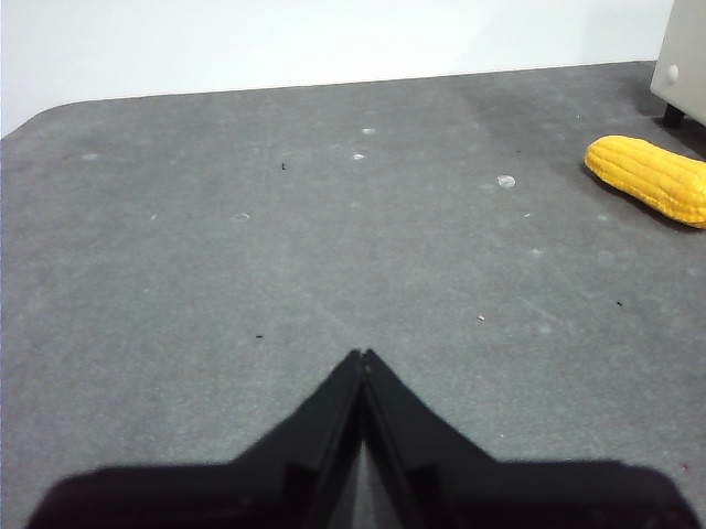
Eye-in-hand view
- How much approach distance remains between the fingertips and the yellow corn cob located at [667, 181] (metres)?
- The yellow corn cob located at [667, 181] is 0.255 metres ahead.
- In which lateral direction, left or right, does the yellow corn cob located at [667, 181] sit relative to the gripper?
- My answer: right.
